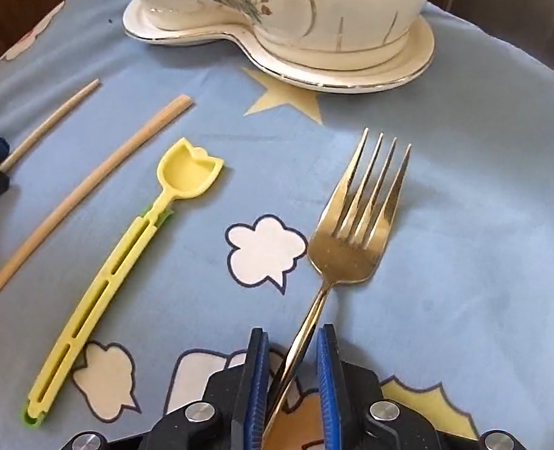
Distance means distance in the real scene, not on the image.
Point (316, 380) lies at a distance from point (301, 212) of about 2.6 inches.
Ranking point (316, 380) and the fork at (351, 225) by depth, the farther comes out as the fork at (351, 225).
Point (25, 118) is at a depth of 7.5 inches.
Measured point to point, the fork at (351, 225) and point (25, 118) are 8.0 inches apart.
From the lens, point (301, 212) is about 5.8 inches away.
Between point (361, 394) and point (130, 260), the one closer to the camera is point (361, 394).
